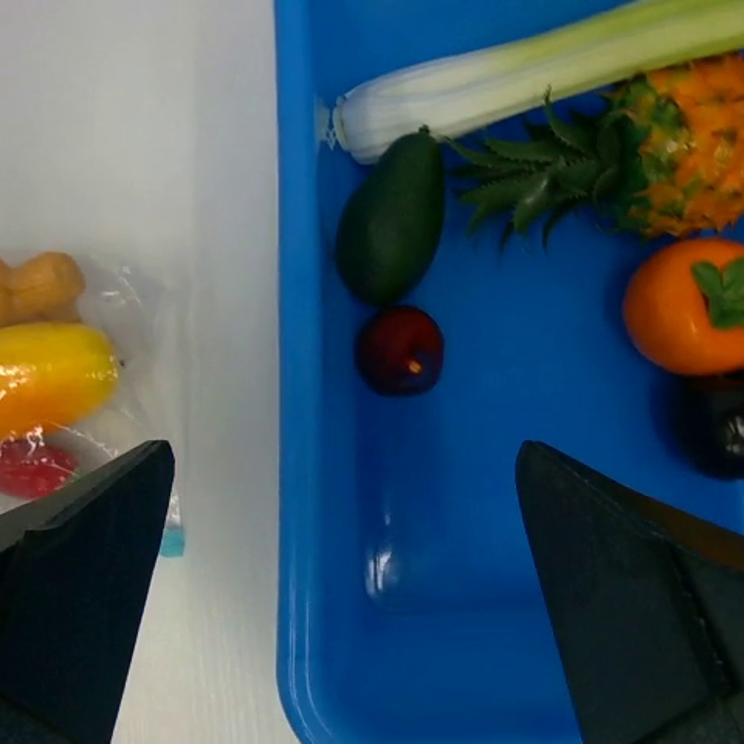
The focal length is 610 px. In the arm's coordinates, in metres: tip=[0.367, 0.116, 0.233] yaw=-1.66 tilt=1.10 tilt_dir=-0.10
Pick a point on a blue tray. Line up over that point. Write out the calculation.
Blue tray: at (296, 620)
Going straight down, the gripper lands at: (343, 492)
Gap right in the picture: about -0.018 m
Gap up in the picture: about -0.052 m
Picture right, in the arm's axes = (cos(yaw), sin(yaw)) = (cos(-1.66), sin(-1.66)) = (-0.089, -0.996)
Picture up, in the arm's axes = (-sin(yaw), cos(yaw)) = (0.996, -0.089)
Move = gap right * picture right + gap up * picture up = -0.018 * (-0.089, -0.996) + (-0.052) * (0.996, -0.089) = (-0.050, 0.023) m
Target = tip + move = (0.367, 0.116) + (-0.050, 0.023) = (0.317, 0.139) m
Distance to move = sqrt((-0.050)^2 + 0.023^2) = 0.055 m
Lined up before moving (within 0.02 m)? 0.055 >= 0.02, so no
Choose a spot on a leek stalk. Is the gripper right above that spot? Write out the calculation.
Leek stalk: at (575, 62)
Going straight down, the gripper lands at: (343, 492)
Gap right in the picture: about 0.127 m
Gap up in the picture: about 0.223 m
Picture right, in the arm's axes = (cos(yaw), sin(yaw)) = (cos(-1.66), sin(-1.66)) = (-0.089, -0.996)
Picture up, in the arm's axes = (-sin(yaw), cos(yaw)) = (0.996, -0.089)
Move = gap right * picture right + gap up * picture up = 0.127 * (-0.089, -0.996) + 0.223 * (0.996, -0.089) = (0.211, -0.146) m
Target = tip + move = (0.367, 0.116) + (0.211, -0.146) = (0.578, -0.030) m
Distance to move = sqrt(0.211^2 + (-0.146)^2) = 0.257 m
Lined up (within 0.02 m)? 0.257 >= 0.02, so no
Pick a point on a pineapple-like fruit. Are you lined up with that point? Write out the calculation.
Pineapple-like fruit: at (699, 132)
Going straight down, the gripper lands at: (343, 492)
Gap right in the picture: about 0.182 m
Gap up in the picture: about 0.174 m
Picture right, in the arm's axes = (cos(yaw), sin(yaw)) = (cos(-1.66), sin(-1.66)) = (-0.089, -0.996)
Picture up, in the arm's axes = (-sin(yaw), cos(yaw)) = (0.996, -0.089)
Move = gap right * picture right + gap up * picture up = 0.182 * (-0.089, -0.996) + 0.174 * (0.996, -0.089) = (0.157, -0.197) m
Target = tip + move = (0.367, 0.116) + (0.157, -0.197) = (0.524, -0.081) m
Distance to move = sqrt(0.157^2 + (-0.197)^2) = 0.252 m
Lined up (within 0.02 m)? 0.252 >= 0.02, so no
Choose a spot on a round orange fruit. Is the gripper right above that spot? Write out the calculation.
Round orange fruit: at (704, 306)
Going straight down, the gripper lands at: (343, 492)
Gap right in the picture: about 0.197 m
Gap up in the picture: about 0.096 m
Picture right, in the arm's axes = (cos(yaw), sin(yaw)) = (cos(-1.66), sin(-1.66)) = (-0.089, -0.996)
Picture up, in the arm's axes = (-sin(yaw), cos(yaw)) = (0.996, -0.089)
Move = gap right * picture right + gap up * picture up = 0.197 * (-0.089, -0.996) + 0.096 * (0.996, -0.089) = (0.078, -0.205) m
Target = tip + move = (0.367, 0.116) + (0.078, -0.205) = (0.445, -0.089) m
Distance to move = sqrt(0.078^2 + (-0.205)^2) = 0.219 m
Lined up (within 0.02 m)? 0.219 >= 0.02, so no
